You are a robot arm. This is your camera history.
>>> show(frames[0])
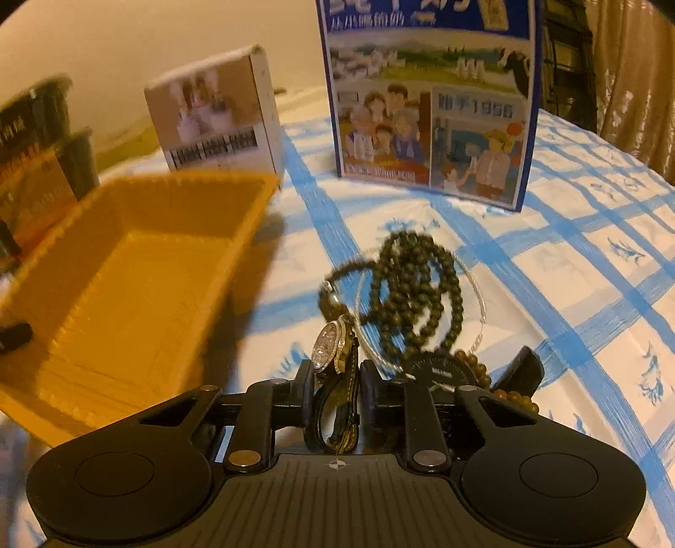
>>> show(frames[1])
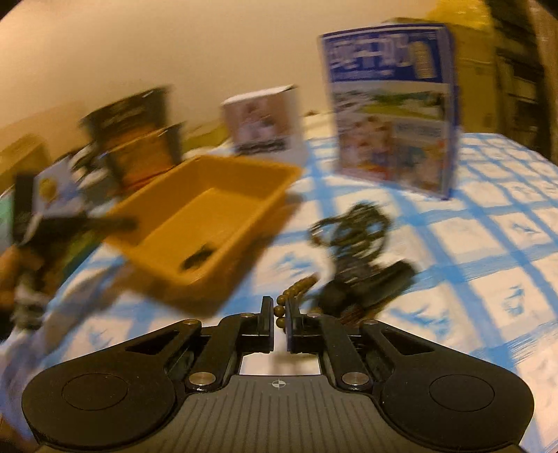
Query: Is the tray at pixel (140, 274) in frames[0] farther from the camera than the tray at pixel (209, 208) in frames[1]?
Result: Nope.
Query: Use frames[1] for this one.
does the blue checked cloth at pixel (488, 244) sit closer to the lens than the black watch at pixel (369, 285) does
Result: Nope.
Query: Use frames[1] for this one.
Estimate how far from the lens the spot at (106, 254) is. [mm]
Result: Roughly 412 mm.
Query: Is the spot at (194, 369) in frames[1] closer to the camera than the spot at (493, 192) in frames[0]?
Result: Yep.
